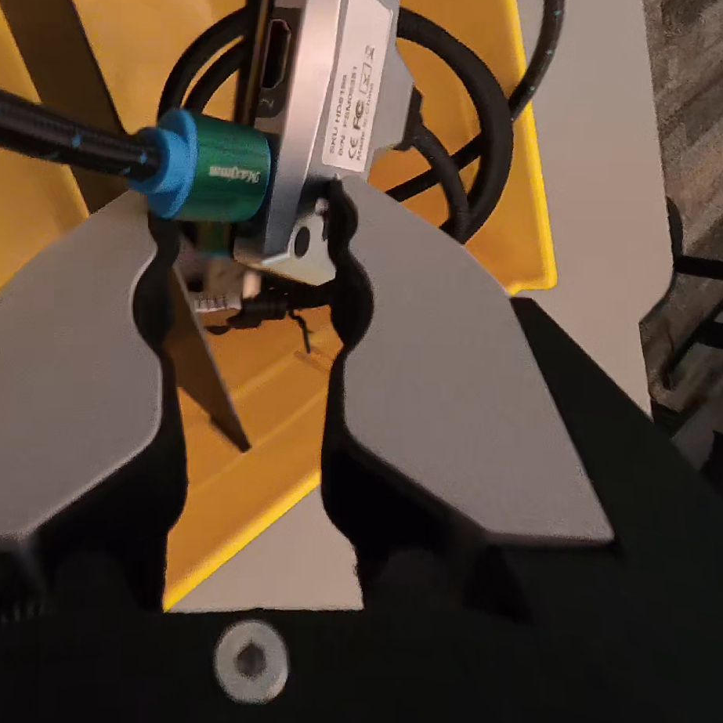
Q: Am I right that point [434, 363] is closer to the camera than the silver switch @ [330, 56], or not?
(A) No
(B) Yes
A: (B) Yes
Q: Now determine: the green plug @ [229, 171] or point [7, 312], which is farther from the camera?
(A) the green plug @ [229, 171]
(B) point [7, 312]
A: (A) the green plug @ [229, 171]
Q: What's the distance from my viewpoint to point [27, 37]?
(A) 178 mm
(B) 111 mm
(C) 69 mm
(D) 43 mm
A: (A) 178 mm
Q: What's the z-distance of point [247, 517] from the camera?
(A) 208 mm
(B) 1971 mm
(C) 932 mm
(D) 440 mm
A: (A) 208 mm
